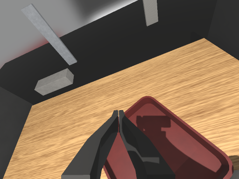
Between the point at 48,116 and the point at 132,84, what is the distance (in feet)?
1.731

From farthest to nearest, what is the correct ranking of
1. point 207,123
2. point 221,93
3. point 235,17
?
1. point 235,17
2. point 221,93
3. point 207,123

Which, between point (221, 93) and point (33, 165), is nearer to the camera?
point (221, 93)

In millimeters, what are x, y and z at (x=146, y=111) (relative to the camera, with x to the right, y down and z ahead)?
(116, 92, 480)

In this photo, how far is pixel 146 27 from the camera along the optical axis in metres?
2.518

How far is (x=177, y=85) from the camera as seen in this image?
0.510 metres

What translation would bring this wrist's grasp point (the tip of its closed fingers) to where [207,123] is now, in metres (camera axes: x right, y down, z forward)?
(0.303, 0.075, 0.225)

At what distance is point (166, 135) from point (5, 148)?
0.768 m

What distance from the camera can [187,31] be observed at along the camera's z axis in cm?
197.5

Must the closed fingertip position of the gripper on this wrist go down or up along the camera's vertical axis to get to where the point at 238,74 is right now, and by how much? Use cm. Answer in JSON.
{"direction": "up", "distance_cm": 10.1}

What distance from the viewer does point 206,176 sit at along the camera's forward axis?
0.311 metres

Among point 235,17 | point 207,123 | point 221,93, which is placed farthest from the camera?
point 235,17

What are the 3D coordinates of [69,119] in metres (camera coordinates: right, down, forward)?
(-0.267, 0.158, 0.601)

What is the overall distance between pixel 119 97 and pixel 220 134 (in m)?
0.399

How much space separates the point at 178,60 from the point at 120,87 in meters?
0.333

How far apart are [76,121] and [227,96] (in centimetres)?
64.9

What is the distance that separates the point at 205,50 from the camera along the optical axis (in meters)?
0.573

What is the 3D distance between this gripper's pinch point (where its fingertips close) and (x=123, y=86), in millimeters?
454

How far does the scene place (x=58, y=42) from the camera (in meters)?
2.228

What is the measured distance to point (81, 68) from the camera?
7.873 feet

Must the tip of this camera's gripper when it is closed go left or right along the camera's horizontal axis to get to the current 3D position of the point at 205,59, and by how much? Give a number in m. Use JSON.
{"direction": "right", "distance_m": 0.414}

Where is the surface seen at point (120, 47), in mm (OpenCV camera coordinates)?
(24, -877, 2370)

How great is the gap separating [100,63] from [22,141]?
1.844 meters

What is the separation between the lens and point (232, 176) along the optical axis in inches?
10.51

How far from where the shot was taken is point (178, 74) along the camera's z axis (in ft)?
1.772

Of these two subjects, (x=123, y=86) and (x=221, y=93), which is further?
(x=123, y=86)

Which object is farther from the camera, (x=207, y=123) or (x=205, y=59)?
(x=205, y=59)
